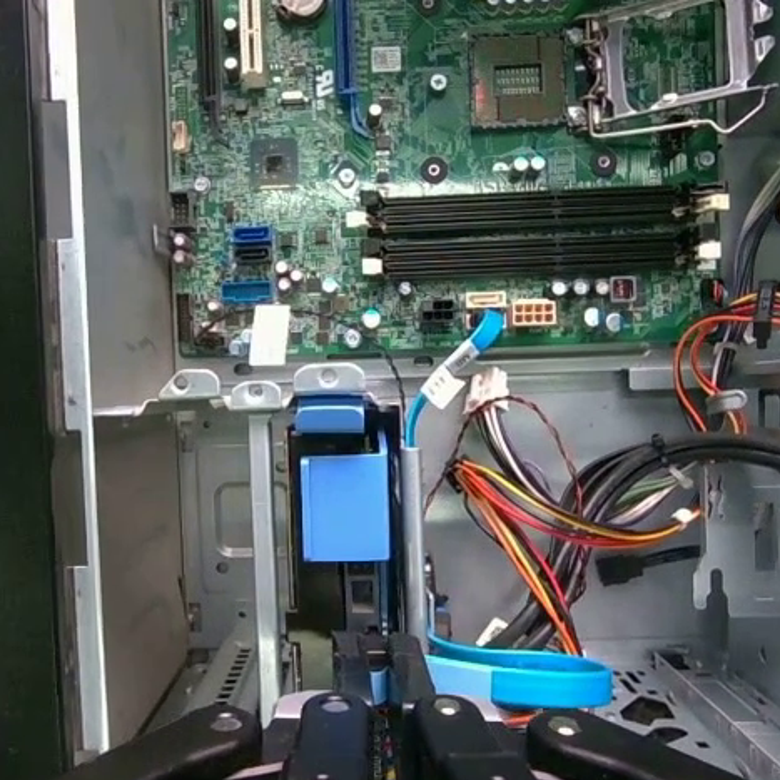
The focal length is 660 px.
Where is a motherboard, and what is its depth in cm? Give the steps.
Pixel: (390, 171)
Edge pixels: (171, 178), (717, 178)
Size in the image = 717 - 171 = 546 px
Actual size ≈ 24.3 cm
Depth = focal length · actual size / size in the image = 660 · 24.3 / 546 = 29.4 cm
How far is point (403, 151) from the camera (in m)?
0.29
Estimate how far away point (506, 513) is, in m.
0.24
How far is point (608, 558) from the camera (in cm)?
30.9
